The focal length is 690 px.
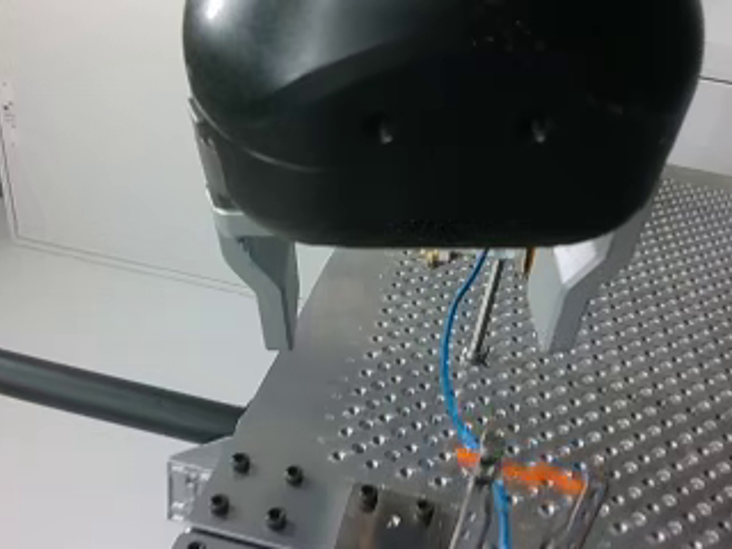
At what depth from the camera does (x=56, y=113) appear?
62.71 inches

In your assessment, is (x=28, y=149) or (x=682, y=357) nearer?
(x=682, y=357)

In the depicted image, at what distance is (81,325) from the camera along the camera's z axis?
61.33 inches

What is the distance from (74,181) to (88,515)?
0.840 meters

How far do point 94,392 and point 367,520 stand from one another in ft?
0.697

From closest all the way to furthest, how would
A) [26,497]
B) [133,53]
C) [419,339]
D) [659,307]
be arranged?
1. [419,339]
2. [659,307]
3. [26,497]
4. [133,53]

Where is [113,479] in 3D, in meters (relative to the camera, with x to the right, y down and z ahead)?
(-0.451, 0.365, 1.232)

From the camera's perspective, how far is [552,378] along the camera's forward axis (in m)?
0.488

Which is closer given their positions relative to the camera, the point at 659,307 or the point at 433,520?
the point at 433,520

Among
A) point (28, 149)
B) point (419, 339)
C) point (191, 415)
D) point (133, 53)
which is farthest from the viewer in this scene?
point (28, 149)

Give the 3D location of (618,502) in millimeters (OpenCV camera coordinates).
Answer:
(146, 131, 399)

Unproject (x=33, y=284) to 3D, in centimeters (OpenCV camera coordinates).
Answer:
(-79.6, 2.5, 166.7)

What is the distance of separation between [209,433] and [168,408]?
1.29 inches

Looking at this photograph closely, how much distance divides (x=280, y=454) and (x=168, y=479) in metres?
0.071

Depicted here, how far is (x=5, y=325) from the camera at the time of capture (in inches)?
60.05

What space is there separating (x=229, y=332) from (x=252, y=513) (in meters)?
1.278

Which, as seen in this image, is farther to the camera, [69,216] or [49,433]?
[69,216]

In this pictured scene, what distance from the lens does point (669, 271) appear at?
0.656m

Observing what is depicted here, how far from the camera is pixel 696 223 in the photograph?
0.763 metres

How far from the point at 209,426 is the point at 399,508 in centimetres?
14.9

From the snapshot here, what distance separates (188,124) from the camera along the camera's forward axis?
153.8 cm

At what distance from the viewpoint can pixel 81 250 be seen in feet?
5.830

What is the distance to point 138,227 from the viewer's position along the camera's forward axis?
170.3cm
